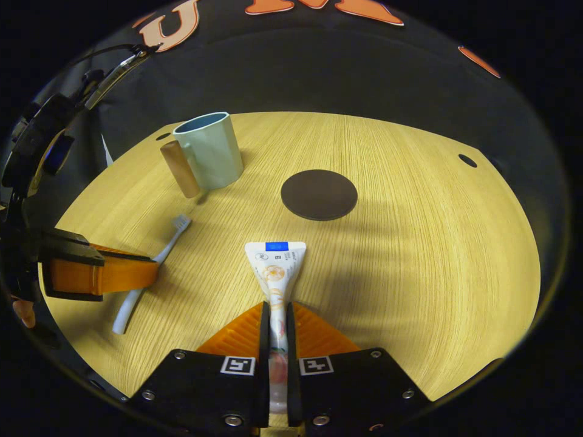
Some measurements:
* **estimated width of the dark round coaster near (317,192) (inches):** 3.9
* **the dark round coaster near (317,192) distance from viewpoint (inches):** 9.4
